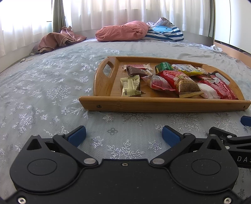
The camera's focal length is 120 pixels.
<question>Let me know the depth of the blue striped pillow at pixel (164, 33).</question>
<answer>Somewhere near 1.094m.</answer>
<question>Which has the larger distance to the camera, the pink pillow at pixel (124, 31) or the pale yellow packet at pixel (130, 85)?</question>
<answer>the pink pillow</answer>
<question>Give me the direct distance from the pink pillow at pixel (124, 31) to the point at (98, 131).</question>
<answer>Best guess: 1.035m.</answer>
